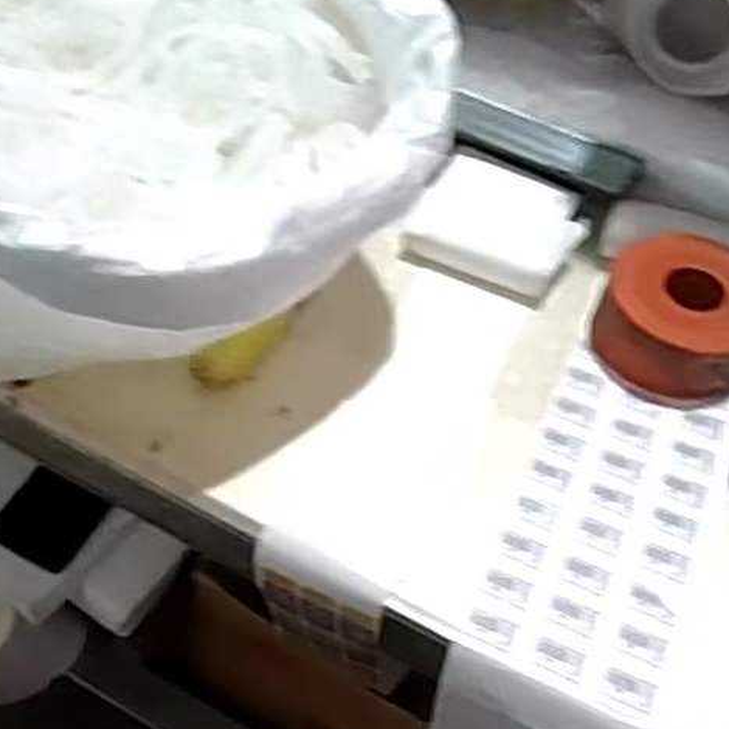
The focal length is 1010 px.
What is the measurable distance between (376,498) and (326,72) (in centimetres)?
23.5

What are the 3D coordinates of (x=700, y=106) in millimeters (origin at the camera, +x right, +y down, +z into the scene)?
(231, -179, 742)

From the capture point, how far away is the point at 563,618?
529 mm

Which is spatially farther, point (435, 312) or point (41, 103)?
point (435, 312)

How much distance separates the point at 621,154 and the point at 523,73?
95 mm

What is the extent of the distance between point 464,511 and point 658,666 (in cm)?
12.6

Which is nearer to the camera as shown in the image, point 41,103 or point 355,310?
point 41,103

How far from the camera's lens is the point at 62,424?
1.892 ft

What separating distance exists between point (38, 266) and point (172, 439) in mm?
160

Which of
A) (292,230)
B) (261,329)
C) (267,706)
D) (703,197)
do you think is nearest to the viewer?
(292,230)

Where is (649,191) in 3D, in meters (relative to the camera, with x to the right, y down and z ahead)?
(0.190, -0.116, 0.714)

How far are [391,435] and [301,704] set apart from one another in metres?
0.392

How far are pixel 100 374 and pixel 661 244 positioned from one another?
0.353m

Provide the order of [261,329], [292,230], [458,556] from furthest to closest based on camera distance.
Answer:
[261,329] > [458,556] > [292,230]

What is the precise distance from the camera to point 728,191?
71.6cm

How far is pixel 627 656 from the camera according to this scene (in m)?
0.519

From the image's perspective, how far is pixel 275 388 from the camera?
60.6 cm

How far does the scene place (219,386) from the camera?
0.596 meters

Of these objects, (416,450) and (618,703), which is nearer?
(618,703)

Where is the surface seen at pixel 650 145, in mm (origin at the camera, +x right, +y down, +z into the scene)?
(193, -149, 726)

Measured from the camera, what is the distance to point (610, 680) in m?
0.511

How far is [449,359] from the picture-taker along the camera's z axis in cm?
63.7

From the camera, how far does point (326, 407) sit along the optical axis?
1.991 feet
